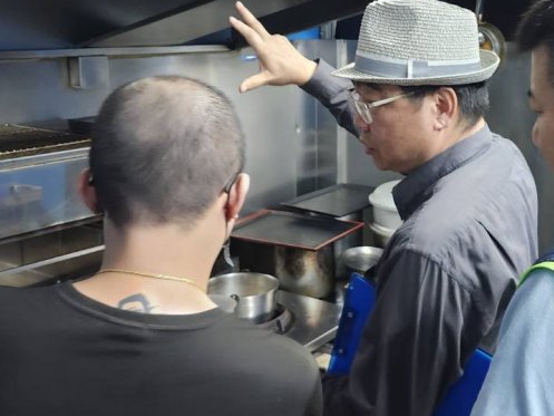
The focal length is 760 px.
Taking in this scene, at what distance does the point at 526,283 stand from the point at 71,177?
954 millimetres

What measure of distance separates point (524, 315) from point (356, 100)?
0.73 m

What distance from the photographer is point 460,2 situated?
2.66m

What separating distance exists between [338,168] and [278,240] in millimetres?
837

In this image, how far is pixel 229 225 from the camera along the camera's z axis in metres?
0.96

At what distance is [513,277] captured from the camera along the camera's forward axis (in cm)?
114

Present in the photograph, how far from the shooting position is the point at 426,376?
108 cm

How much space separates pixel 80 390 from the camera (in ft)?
2.79

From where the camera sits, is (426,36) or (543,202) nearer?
(426,36)

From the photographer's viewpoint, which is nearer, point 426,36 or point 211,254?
point 211,254

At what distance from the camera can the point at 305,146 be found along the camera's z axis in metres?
2.68

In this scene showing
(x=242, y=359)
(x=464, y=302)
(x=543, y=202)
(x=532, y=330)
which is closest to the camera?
(x=532, y=330)

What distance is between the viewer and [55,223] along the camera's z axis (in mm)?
1424

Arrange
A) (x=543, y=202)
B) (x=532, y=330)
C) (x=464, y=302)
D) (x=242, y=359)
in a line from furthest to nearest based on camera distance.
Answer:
(x=543, y=202)
(x=464, y=302)
(x=242, y=359)
(x=532, y=330)

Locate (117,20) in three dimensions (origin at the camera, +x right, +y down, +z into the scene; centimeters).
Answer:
(-38, -45, 187)

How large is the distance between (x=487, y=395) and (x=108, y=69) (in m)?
1.54

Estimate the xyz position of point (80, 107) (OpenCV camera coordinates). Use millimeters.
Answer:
(-479, -252, 1963)

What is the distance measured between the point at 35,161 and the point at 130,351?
61 cm

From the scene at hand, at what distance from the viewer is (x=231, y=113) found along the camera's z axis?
931 mm

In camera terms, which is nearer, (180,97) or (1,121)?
(180,97)

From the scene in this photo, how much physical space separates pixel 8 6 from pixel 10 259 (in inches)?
21.5

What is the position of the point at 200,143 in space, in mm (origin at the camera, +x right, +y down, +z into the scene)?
(-85, -75, 885)

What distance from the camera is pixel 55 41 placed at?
1.89 m
